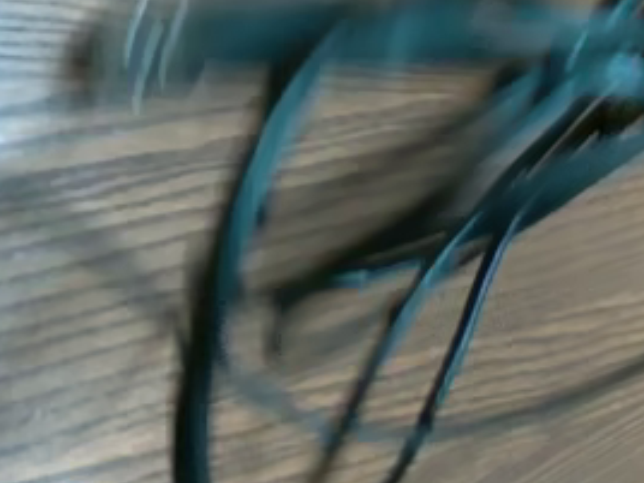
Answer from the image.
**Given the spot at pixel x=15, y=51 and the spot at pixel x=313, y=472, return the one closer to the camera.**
The spot at pixel x=15, y=51

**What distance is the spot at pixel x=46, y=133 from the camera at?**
About 0.273 m

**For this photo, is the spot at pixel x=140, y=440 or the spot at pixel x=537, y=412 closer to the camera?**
The spot at pixel x=140, y=440

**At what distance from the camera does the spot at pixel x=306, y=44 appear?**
About 0.338 m

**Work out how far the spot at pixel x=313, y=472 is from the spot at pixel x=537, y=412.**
About 0.154 m

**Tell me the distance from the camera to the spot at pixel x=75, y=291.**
About 0.276 m

